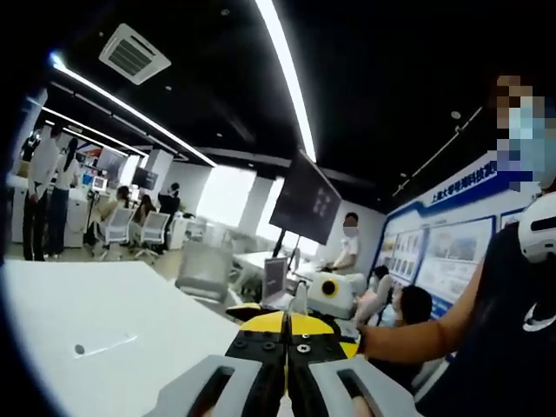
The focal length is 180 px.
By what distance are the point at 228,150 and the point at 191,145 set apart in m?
1.017

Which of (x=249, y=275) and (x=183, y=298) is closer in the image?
(x=183, y=298)

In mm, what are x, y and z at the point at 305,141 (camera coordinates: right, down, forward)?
(242, -1180, 2323)

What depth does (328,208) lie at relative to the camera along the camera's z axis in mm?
1098

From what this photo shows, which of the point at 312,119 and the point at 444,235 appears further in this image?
the point at 312,119

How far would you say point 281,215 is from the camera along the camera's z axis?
76.2 cm

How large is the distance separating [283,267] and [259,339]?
3.359 ft

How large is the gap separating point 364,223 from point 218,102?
4.099 m

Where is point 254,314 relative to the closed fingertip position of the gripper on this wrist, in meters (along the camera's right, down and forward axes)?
(-0.042, 0.066, 0.098)

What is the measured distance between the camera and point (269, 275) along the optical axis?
0.910m

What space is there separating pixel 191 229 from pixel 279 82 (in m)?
3.863

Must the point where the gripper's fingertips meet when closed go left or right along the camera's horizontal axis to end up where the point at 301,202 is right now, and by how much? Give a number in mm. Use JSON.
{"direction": "right", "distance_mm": 69}

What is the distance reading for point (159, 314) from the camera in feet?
1.862

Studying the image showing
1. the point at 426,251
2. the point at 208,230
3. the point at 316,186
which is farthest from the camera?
the point at 208,230

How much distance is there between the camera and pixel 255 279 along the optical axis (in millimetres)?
2321

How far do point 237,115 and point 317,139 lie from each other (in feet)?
4.880

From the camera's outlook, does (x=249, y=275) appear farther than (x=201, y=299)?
Yes

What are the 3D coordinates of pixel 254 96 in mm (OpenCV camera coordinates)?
(-489, -1896, 2150)

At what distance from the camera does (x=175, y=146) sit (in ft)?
14.862

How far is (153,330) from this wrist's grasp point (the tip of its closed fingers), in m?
0.673

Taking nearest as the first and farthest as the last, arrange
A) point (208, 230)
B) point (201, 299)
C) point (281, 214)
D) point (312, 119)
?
point (281, 214) → point (201, 299) → point (312, 119) → point (208, 230)

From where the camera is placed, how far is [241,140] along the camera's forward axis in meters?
3.728

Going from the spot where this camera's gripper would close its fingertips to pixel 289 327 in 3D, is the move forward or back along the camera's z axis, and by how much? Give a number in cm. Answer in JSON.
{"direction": "back", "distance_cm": 3.8}

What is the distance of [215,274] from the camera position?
1469 mm

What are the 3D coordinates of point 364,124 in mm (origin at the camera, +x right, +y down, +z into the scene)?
(1034, -1383, 2044)

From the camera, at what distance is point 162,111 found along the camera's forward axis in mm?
2664

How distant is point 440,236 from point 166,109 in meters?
5.023
